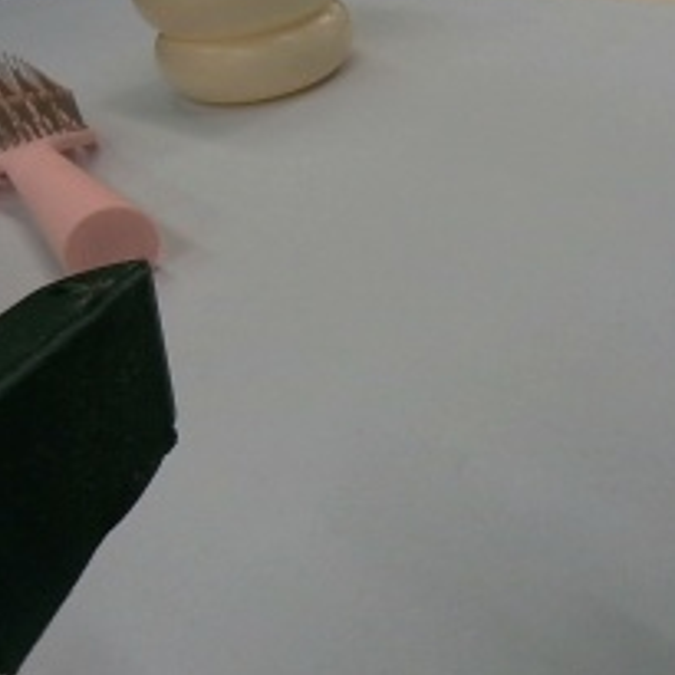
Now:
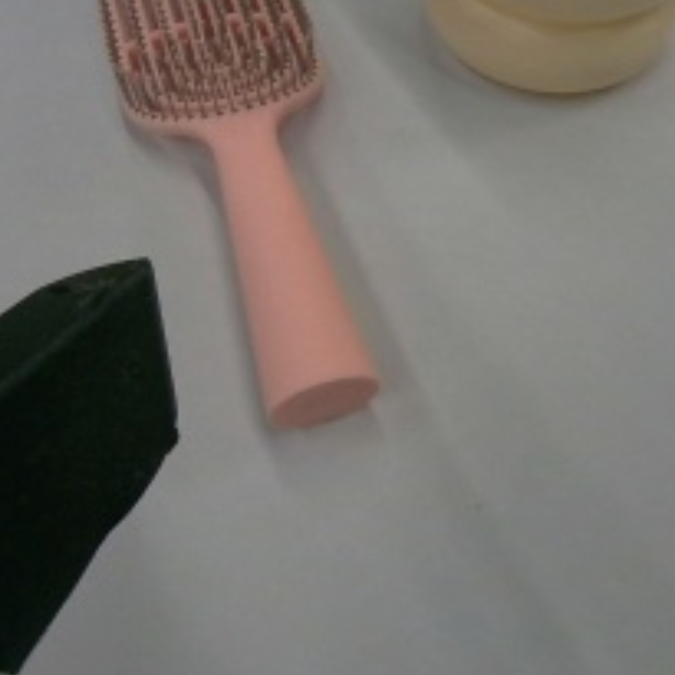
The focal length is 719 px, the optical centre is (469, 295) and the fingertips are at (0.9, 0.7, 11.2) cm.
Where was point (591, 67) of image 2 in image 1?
[295, 61]
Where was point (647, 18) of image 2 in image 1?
[322, 14]
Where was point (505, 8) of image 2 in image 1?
[214, 37]
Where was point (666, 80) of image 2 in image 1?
[364, 69]
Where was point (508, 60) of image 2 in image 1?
[234, 77]
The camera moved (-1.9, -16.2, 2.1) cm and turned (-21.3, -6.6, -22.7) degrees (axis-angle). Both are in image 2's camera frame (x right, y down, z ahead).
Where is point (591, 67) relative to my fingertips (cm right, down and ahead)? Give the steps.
Match in image 1: (295, 61)
Lens distortion: small
Without the rotation = (295, 61) rotated by (21.3, 6.6, 22.7) degrees = (535, -329)
Shift in y = -329 - 67 = -396 px
Pixels from centre = -329 - 295 = -624 px
Depth = (focal length * move down - pixels from centre * move ahead) / shift = (719 * (-16.2) - (-624) * 2.1) / (-396) = (-11647.8 - (-1310.4)) / (-396) = -10337.4 / (-396) = 26.1 cm
Right of the camera = (x - centre x) * depth / focal length = (591 - 469) * 26.1 / 719 = 4.4 cm
Down from the camera = (y - centre y) * depth / focal length = (67 - 295) * 26.1 / 719 = -8.3 cm
From the fingertips = (right, down, depth) - fingertips = (4.4, -8.3, 26.1) - (0.9, 0.7, 11.2) = (3.5, -9.0, 14.9) cm
If I closed now, would that point be between the fingertips? no
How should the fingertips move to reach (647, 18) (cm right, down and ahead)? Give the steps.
Match in image 1: (322, 14)
Lens distortion: small
Without the rotation = (322, 14) rotated by (21.3, 6.6, 22.7) degrees = (590, -387)
Shift in y = -387 - 18 = -405 px
Pixels from centre = -387 - 295 = -682 px
Depth = (focal length * move down - pixels from centre * move ahead) / shift = (719 * (-16.2) - (-682) * 2.1) / (-405) = (-11647.8 - (-1432.2)) / (-405) = -10215.6 / (-405) = 25.2 cm
Right of the camera = (x - centre x) * depth / focal length = (647 - 469) * 25.2 / 719 = 6.2 cm
Down from the camera = (y - centre y) * depth / focal length = (18 - 295) * 25.2 / 719 = -9.7 cm
From the fingertips = (right, down, depth) - fingertips = (6.2, -9.7, 25.2) - (0.9, 0.7, 11.2) = (5.3, -10.4, 14.0) cm
If I closed now, would that point be between the fingertips? no
